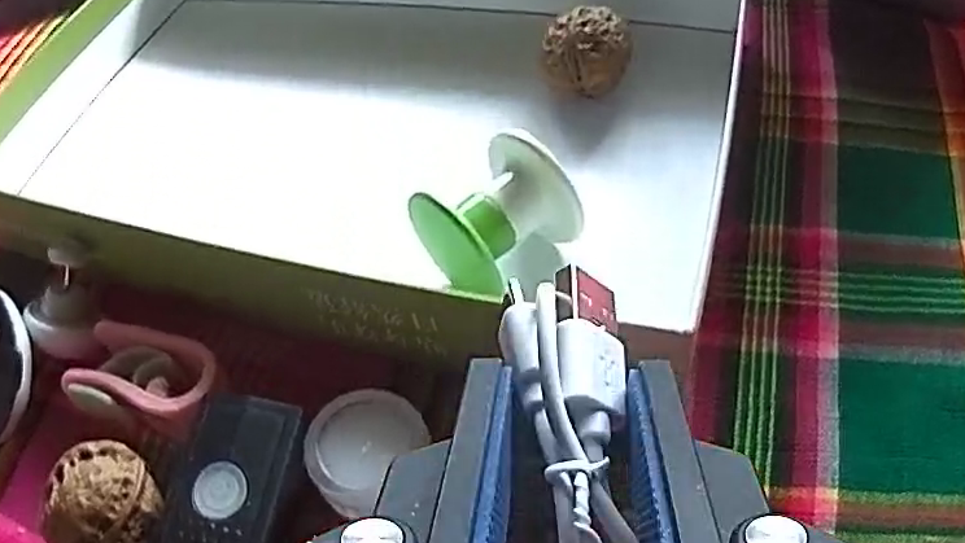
(1) Horizontally in the photo, is the path from the black remote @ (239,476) to the walnut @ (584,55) to the right or to the left?
Solution: right
(2) Is the measured width of the walnut below 3 in?
Solution: yes
(3) Tell me whether the black remote has to head closer to the camera or farther from the camera to reach the walnut.
Solution: farther
